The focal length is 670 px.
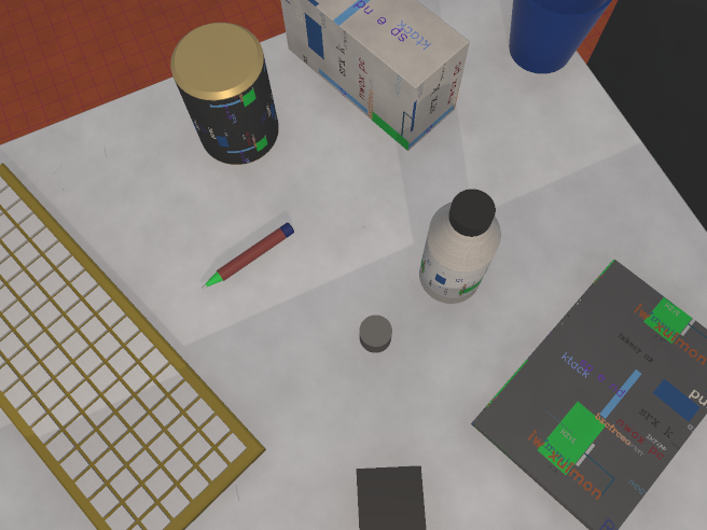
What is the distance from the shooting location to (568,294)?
571 mm

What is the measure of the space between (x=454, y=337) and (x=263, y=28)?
1.101 metres

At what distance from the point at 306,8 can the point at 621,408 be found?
0.417 m

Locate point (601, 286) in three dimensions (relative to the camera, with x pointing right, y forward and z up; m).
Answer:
(0.206, 0.561, -0.017)

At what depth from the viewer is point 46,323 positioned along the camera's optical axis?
0.550m

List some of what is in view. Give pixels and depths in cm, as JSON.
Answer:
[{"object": "marker", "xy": [250, 254], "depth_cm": 57.6}, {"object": "bottle", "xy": [459, 247], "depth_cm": 47.4}, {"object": "keyboard", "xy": [77, 367], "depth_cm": 54.0}]

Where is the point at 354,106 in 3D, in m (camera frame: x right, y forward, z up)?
(0.000, 0.640, 0.151)

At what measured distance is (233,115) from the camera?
543 mm

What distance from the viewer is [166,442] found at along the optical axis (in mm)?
515

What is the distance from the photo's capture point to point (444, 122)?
63.2 cm

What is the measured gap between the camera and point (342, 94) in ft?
2.108

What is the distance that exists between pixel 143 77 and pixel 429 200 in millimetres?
1019

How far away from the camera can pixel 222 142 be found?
579 mm

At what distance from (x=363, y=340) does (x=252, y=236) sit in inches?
5.59

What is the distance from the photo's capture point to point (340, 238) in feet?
1.942
